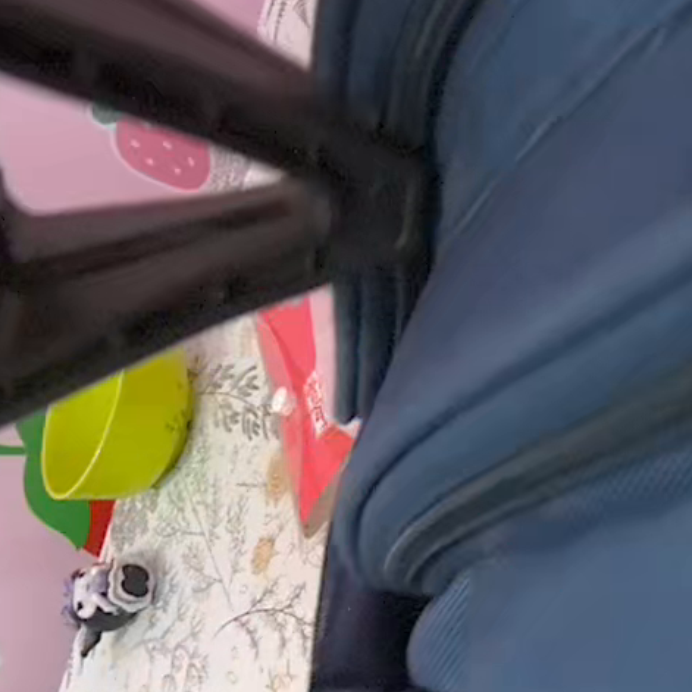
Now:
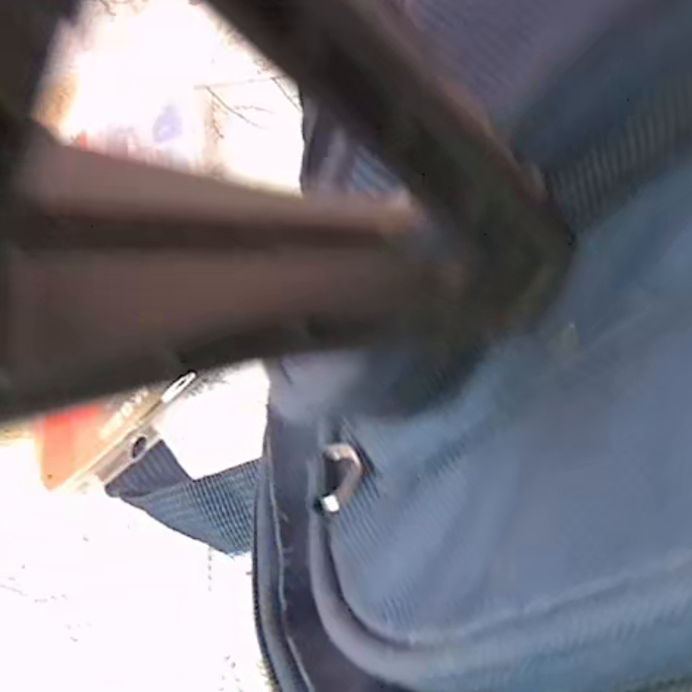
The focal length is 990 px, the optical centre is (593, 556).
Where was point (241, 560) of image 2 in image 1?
hidden
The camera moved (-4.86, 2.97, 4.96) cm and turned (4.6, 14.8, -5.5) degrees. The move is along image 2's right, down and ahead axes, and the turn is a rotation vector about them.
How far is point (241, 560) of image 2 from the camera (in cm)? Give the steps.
Same point in image 1: hidden, so can't triangulate
Estimated depth ≈ 30.4 cm
